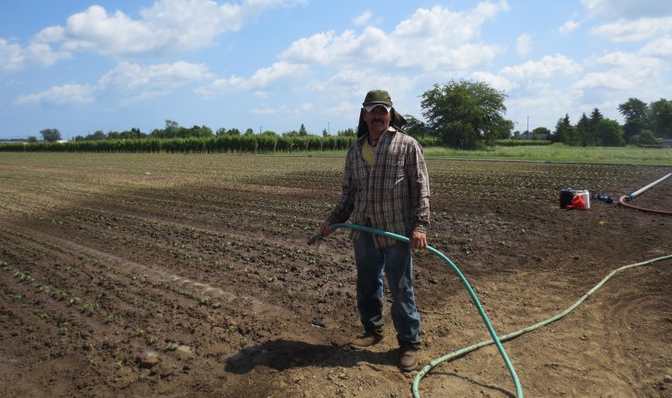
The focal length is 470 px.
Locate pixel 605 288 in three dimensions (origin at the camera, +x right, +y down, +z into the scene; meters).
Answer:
(3.07, 1.02, 5.36)

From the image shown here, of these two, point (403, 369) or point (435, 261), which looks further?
point (435, 261)

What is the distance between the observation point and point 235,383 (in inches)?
139

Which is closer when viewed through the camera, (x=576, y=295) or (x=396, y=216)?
(x=396, y=216)

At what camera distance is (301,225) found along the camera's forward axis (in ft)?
29.7

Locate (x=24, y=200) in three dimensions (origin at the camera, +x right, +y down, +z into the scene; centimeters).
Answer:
(-894, 4, 1354)

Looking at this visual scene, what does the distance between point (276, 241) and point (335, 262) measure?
1.63 meters

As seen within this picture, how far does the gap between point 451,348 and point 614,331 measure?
153cm

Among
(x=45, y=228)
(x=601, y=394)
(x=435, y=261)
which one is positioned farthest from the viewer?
(x=45, y=228)

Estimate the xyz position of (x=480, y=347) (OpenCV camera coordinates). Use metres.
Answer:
(1.23, 1.26, 4.00)

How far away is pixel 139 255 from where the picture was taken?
706 centimetres

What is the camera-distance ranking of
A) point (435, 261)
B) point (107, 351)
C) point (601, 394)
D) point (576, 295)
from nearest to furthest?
1. point (601, 394)
2. point (107, 351)
3. point (576, 295)
4. point (435, 261)

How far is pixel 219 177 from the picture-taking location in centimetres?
1967

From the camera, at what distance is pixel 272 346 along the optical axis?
409cm

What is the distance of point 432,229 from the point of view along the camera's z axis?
8578 mm

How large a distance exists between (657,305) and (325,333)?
341 cm

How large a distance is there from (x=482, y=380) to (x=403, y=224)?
1288mm

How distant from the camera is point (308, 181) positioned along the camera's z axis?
17.5m

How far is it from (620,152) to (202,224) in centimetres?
3757

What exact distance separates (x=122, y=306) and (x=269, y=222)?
4621 millimetres

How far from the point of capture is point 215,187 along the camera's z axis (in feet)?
51.6

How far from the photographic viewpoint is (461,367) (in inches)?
146

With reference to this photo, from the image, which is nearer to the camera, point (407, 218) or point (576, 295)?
point (407, 218)
